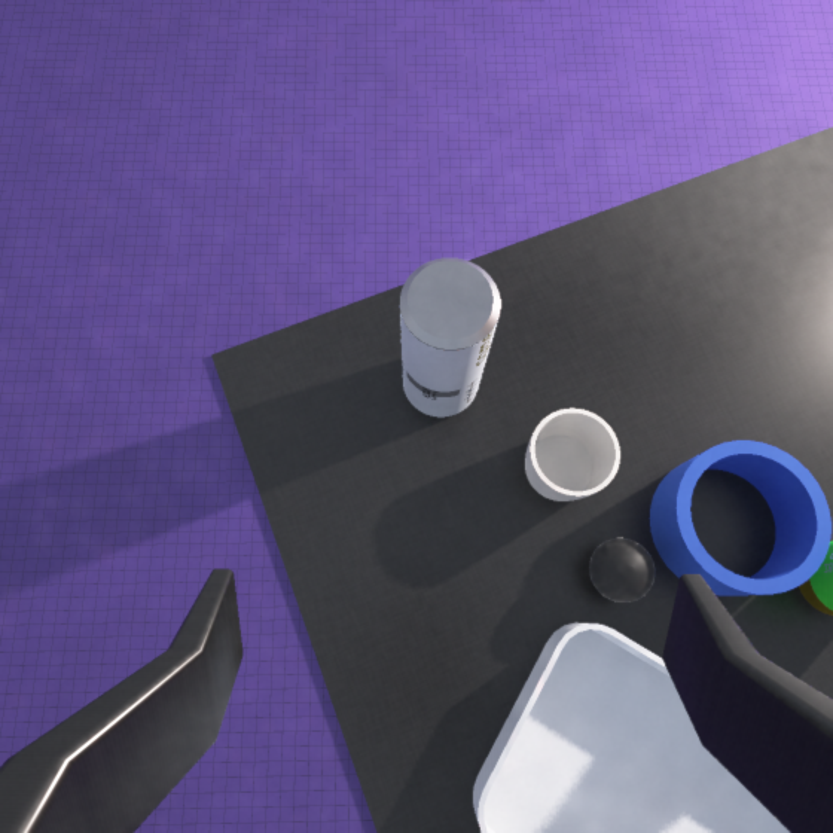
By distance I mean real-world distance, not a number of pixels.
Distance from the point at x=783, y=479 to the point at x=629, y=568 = 0.118 meters
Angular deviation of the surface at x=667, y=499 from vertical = 0°
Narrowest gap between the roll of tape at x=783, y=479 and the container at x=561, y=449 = 0.038 meters
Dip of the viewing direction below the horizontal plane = 74°
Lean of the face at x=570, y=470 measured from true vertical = 90°
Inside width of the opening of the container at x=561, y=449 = 0.050 meters
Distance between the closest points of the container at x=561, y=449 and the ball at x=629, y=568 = 0.030 meters
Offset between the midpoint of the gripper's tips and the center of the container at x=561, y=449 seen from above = 0.134 meters
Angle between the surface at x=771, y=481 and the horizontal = 90°
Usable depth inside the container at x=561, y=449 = 0.043 meters
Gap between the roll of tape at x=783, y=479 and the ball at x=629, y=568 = 0.014 meters
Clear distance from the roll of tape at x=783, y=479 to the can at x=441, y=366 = 0.138 meters
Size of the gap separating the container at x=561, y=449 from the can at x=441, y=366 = 0.047 meters
